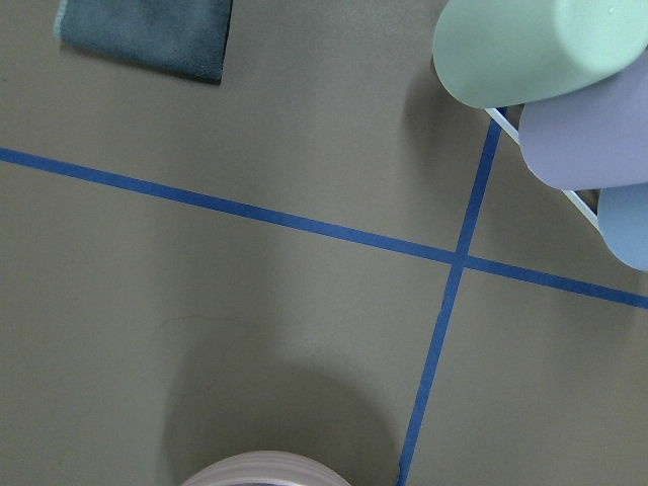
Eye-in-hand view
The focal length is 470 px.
- For point (x=538, y=334) and point (x=555, y=86), whose distance to the camera is larger?
- point (x=538, y=334)
- Guess how far point (x=388, y=407) is from the lens. Report lengths in centimeters.
- 39 centimeters
- For this photo, is point (x=340, y=263) or point (x=564, y=99) closer to the camera?
- point (x=564, y=99)
- Where along the depth axis is point (x=66, y=381), counting from the camera? Report lengths in centimeters.
- 38 centimeters
- What's the depth of point (x=210, y=213) in this frame? Report lengths in centimeters.
- 37 centimeters
